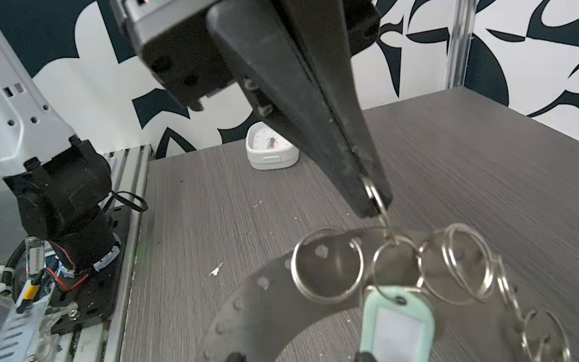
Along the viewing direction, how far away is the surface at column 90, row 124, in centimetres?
67.8 centimetres from the camera.

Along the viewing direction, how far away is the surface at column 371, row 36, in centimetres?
16.4 centimetres from the camera.

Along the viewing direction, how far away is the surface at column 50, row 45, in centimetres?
60.0 centimetres from the camera.

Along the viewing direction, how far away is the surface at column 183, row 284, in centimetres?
41.1 centimetres from the camera.

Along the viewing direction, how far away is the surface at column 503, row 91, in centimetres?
71.0 centimetres from the camera.

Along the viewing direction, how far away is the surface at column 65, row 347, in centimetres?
36.2 centimetres from the camera.

